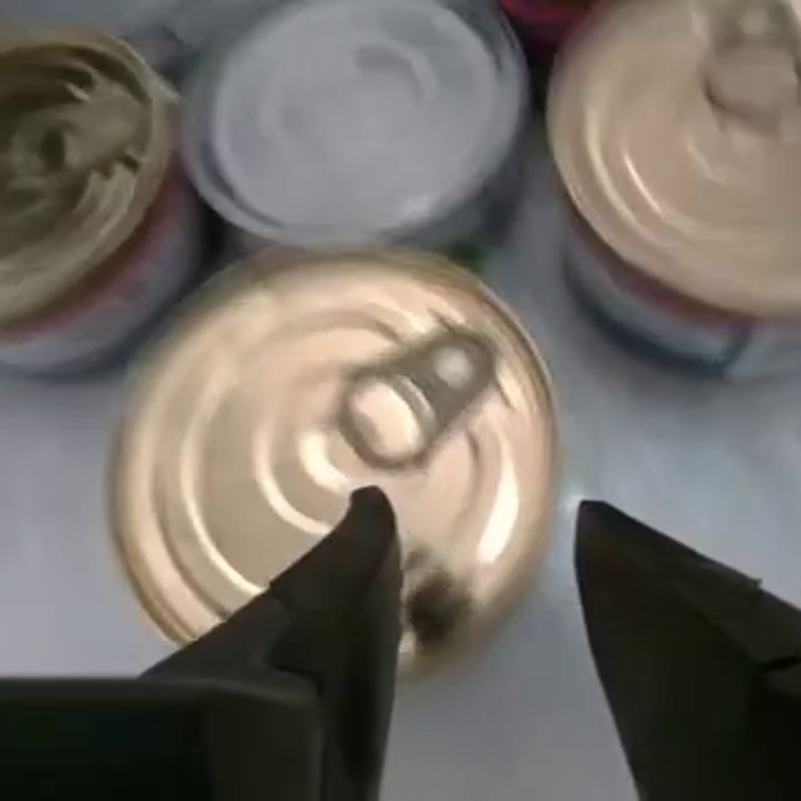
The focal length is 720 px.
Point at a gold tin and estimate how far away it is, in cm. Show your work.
Position in the image: (339, 455)
Edges: (122, 423), (554, 486)
Span in pixels = √((554 − 122)² + (486 − 423)²) = 437 px
Physical span ≈ 8.3 cm
Depth = focal length × physical span ÷ span in pixels = 720 × 8.3 ÷ 437 = 13.7 cm
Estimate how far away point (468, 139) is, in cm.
16.9
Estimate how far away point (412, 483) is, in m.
0.131
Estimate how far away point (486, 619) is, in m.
0.123
